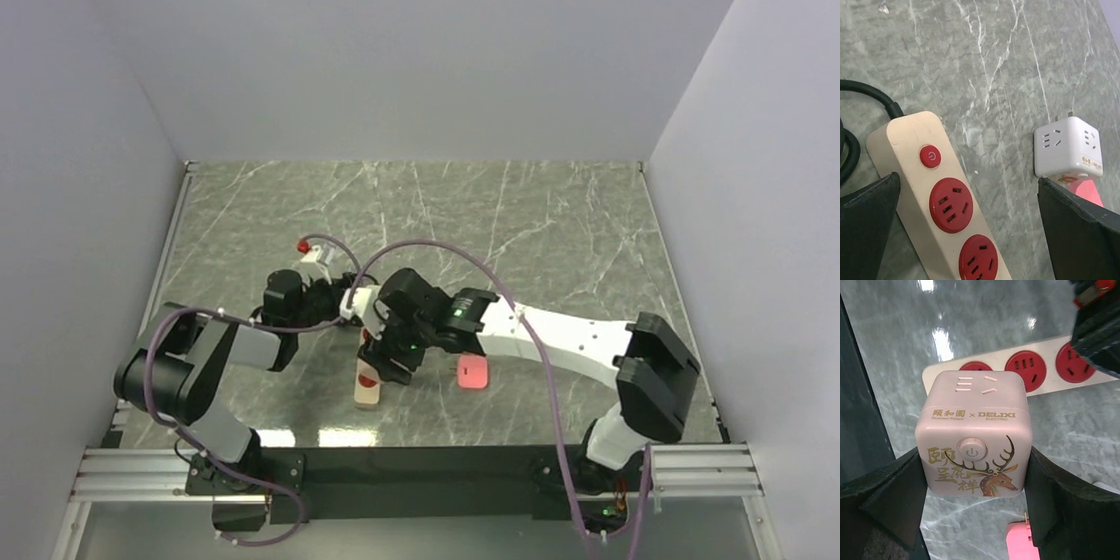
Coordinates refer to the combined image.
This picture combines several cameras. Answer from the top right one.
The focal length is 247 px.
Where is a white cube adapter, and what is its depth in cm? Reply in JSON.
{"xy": [1068, 148], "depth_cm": 24.6}
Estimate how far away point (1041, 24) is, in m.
0.38
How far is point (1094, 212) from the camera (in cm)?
9.0
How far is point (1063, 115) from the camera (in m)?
0.35
